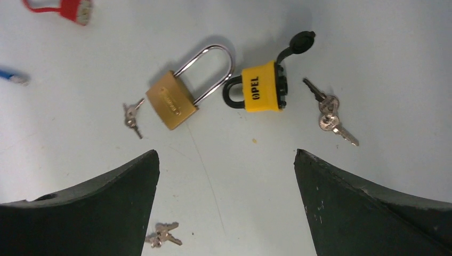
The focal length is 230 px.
Would light from a torch held at the yellow padlock at (x=261, y=88) have to travel right or left across the picture to reach the brass padlock at (x=170, y=101)? Return JSON. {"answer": "left"}
If a gripper meant to grasp the leftmost of the brass padlock at (x=170, y=101) or the yellow padlock at (x=261, y=88) in the image slipped onto the other one, which did it end up grasping? Return JSON. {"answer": "the yellow padlock"}
